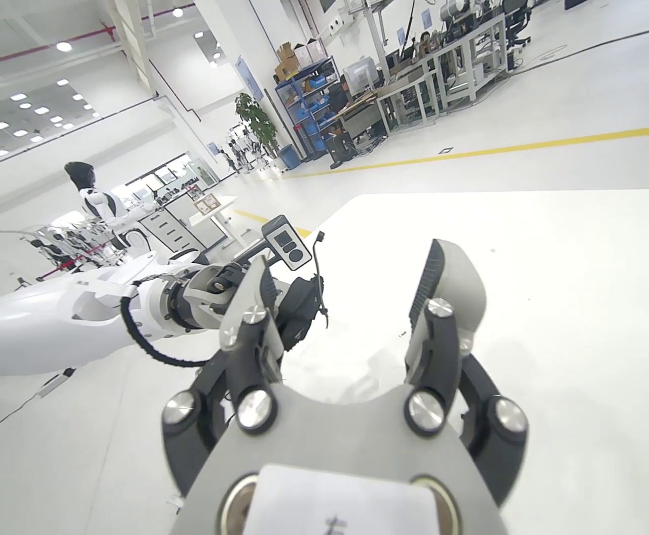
Measured from the camera, the farther of the spot at pixel (226,70) and the spot at pixel (586,438) is the spot at pixel (226,70).
Measured from the camera, the farther of the spot at pixel (547,87) and the spot at pixel (572,137) is the spot at pixel (547,87).
Measured from the camera, the farther of the spot at pixel (562,265) and the spot at pixel (173,143) is the spot at pixel (173,143).
From the viewpoint of this photo, the spot at pixel (504,147) is 6.6 ft away.
The distance separating the spot at pixel (547,87) and the spot at pixel (226,70) is roughly 21.5 ft.
